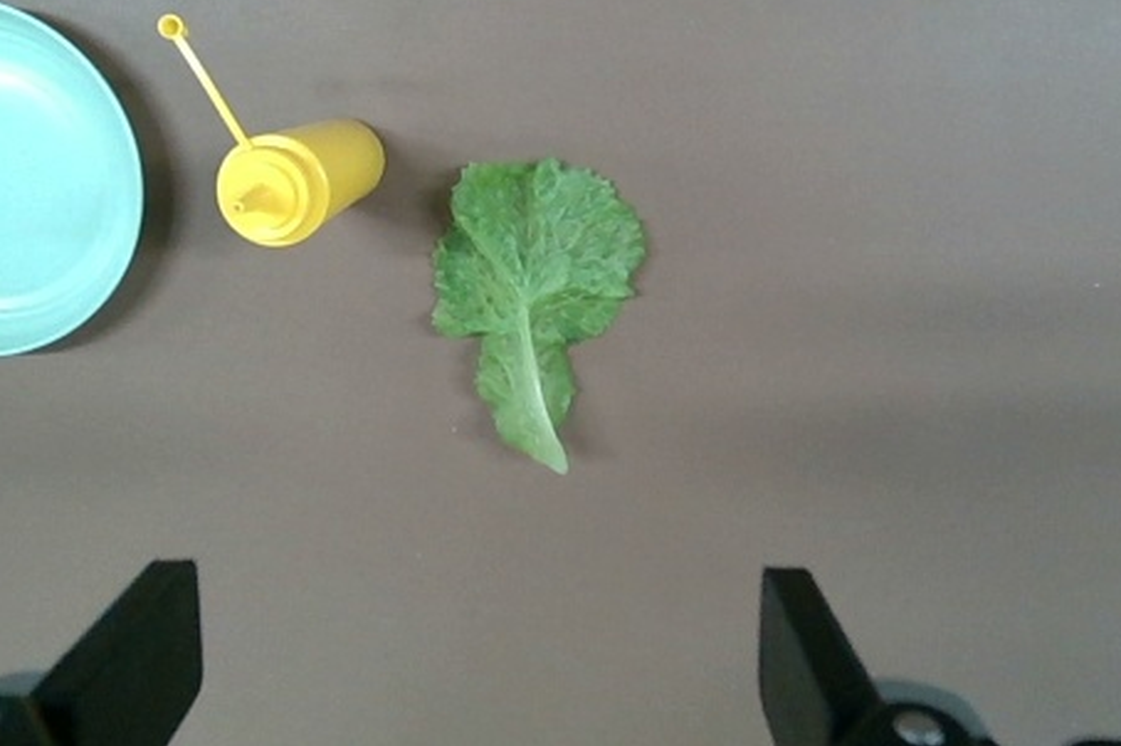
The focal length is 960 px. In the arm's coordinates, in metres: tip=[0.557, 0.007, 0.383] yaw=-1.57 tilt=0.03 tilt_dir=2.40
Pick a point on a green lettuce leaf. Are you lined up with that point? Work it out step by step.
Green lettuce leaf: at (541, 248)
Going straight down, the gripper lands at: (540, 257)
Error right in the image: about 0.001 m
Error up in the image: about 0.005 m
Image right, in the arm's axes = (cos(yaw), sin(yaw)) = (cos(-1.57), sin(-1.57)) = (0.001, -1.000)
Image up, in the arm's axes = (-sin(yaw), cos(yaw)) = (1.000, 0.001)
Move = error right * image right + error up * image up = 0.001 * (0.001, -1.000) + 0.005 * (1.000, 0.001) = (0.005, -0.001) m
New position = tip + move = (0.557, 0.007) + (0.005, -0.001) = (0.562, 0.006) m
Distance to move = sqrt(0.005^2 + (-0.001)^2) = 0.005 m
Lined up (within 0.02 m)? 0.005 < 0.02, so yes
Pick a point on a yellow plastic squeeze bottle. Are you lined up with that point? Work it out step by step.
Yellow plastic squeeze bottle: at (290, 181)
Going straight down, the gripper lands at: (540, 257)
Error right in the image: about -0.098 m
Error up in the image: about 0.053 m
Image right, in the arm's axes = (cos(yaw), sin(yaw)) = (cos(-1.57), sin(-1.57)) = (0.001, -1.000)
Image up, in the arm's axes = (-sin(yaw), cos(yaw)) = (1.000, 0.001)
Move = error right * image right + error up * image up = -0.098 * (0.001, -1.000) + 0.053 * (1.000, 0.001) = (0.053, 0.098) m
New position = tip + move = (0.557, 0.007) + (0.053, 0.098) = (0.610, 0.105) m
Distance to move = sqrt(0.053^2 + 0.098^2) = 0.111 m
Lined up (within 0.02 m)? 0.111 >= 0.02, so no
